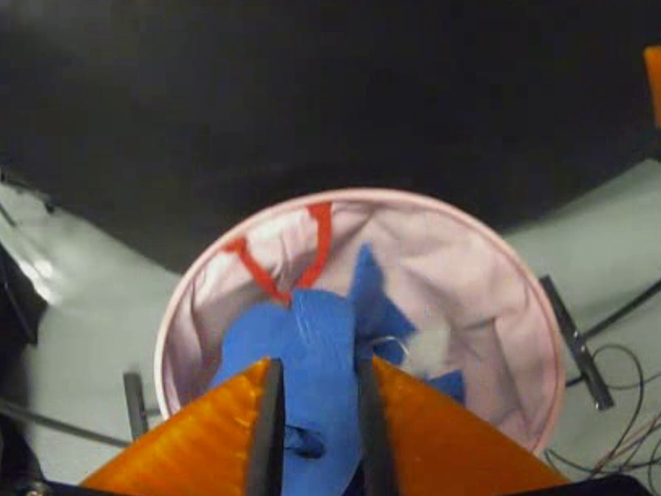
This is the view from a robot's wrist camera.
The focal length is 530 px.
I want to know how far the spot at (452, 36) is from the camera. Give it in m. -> Approximately 0.519 m
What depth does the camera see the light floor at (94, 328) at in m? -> Approximately 0.843 m
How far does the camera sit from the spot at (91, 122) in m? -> Approximately 0.574 m
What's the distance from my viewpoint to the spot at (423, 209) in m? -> Approximately 0.644 m
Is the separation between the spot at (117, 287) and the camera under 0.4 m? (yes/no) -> No
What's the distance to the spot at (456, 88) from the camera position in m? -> Approximately 0.589 m
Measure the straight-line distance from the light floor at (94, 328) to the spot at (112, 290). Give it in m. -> Approximately 0.084 m
